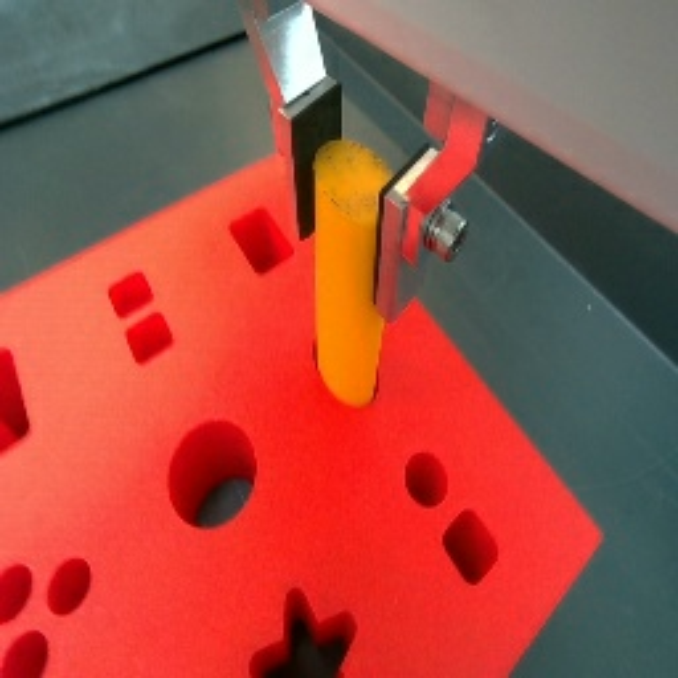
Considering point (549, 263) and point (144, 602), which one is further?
point (549, 263)

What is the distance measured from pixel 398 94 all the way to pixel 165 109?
0.209 metres

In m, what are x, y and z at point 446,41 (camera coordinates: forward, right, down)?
(0.069, 0.019, -0.038)

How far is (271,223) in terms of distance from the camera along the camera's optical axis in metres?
0.238

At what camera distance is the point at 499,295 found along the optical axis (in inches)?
11.11

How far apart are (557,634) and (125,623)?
0.608 feet

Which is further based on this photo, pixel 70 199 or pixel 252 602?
pixel 70 199

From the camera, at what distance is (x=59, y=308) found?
0.199 m

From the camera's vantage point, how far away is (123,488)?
6.36 inches

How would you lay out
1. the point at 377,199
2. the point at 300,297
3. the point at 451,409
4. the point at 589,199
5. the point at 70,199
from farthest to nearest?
the point at 70,199
the point at 589,199
the point at 300,297
the point at 451,409
the point at 377,199

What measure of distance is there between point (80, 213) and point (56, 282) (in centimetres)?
11.2

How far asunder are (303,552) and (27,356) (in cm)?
14.3

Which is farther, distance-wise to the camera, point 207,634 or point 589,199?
point 589,199

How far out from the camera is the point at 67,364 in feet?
0.609

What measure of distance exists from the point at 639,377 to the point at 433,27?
0.866ft

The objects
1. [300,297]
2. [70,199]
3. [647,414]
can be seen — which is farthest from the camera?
[70,199]

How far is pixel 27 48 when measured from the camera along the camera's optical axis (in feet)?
1.116

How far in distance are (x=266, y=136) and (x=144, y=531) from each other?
0.267 m

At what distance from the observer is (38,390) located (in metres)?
0.179

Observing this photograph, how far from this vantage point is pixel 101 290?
20.5 centimetres

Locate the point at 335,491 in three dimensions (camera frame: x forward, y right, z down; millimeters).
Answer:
(166, 1, 46)

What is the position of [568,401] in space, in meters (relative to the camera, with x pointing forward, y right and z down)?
(0.247, 0.143, 0.028)

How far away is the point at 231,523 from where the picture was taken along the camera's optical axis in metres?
0.158
